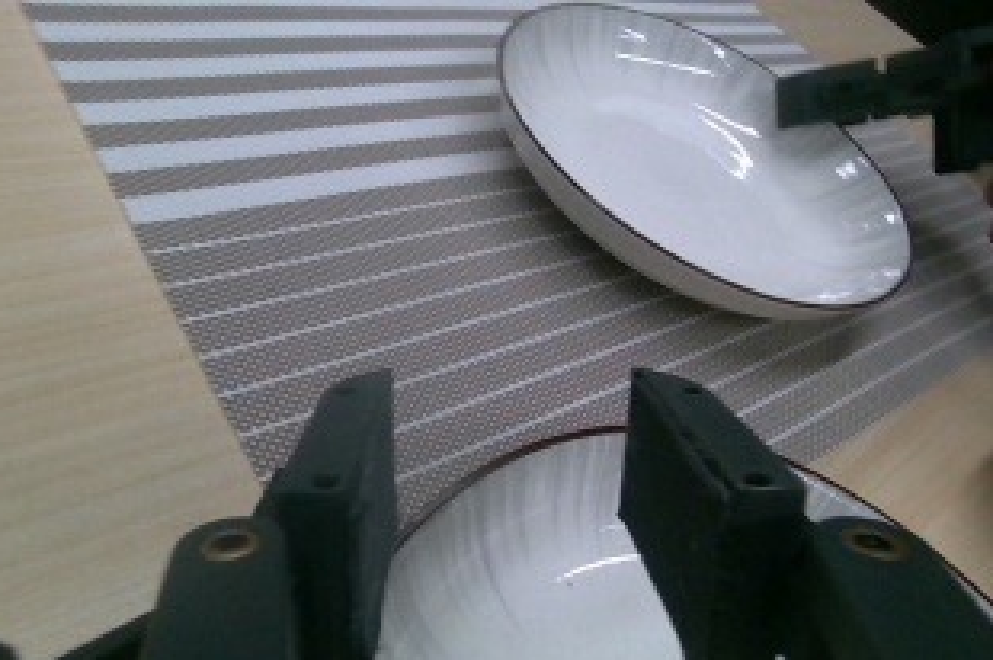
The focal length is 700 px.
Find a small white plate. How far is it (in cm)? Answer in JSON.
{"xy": [744, 209], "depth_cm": 30.6}
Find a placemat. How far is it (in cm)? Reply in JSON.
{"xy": [363, 248], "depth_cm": 22.2}
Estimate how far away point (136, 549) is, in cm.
14.9
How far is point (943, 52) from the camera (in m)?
0.27
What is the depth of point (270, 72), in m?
0.26
